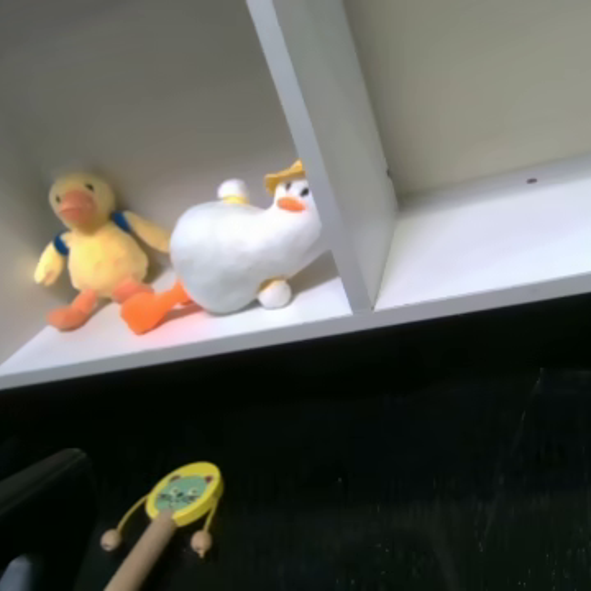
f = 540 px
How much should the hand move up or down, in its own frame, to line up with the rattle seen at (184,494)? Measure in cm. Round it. down by 20
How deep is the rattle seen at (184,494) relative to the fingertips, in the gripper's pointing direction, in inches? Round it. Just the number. 7
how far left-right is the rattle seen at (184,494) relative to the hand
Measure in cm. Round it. left by 11
